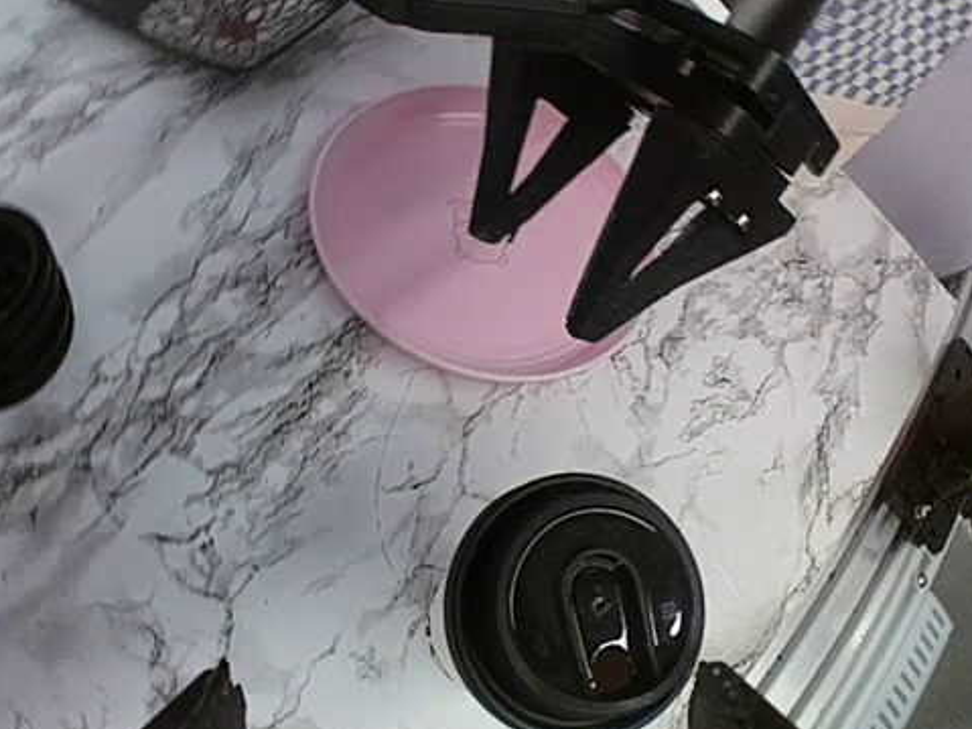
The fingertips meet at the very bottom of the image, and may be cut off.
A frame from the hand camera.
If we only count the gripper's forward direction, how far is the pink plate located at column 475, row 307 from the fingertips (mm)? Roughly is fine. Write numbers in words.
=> Two hundred seventy-nine millimetres.
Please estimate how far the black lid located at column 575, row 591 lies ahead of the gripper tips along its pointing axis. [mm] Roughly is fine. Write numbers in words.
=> Eighty-four millimetres.
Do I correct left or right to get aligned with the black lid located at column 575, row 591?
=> Right.
